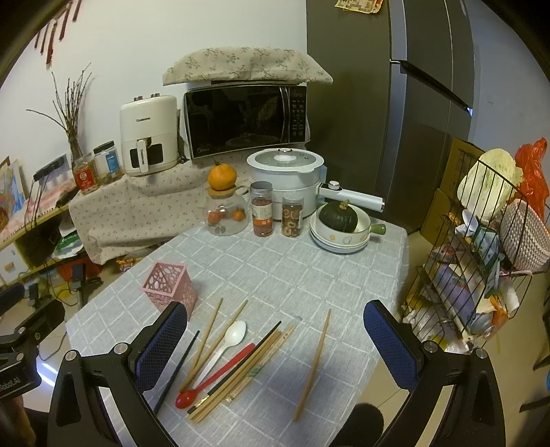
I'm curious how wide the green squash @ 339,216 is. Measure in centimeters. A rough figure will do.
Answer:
10
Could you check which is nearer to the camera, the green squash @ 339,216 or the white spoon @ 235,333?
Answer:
white spoon
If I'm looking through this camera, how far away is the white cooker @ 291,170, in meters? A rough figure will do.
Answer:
0.54
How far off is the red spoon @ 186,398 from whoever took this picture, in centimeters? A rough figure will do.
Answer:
26
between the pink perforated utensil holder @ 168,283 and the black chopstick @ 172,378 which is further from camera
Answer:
pink perforated utensil holder
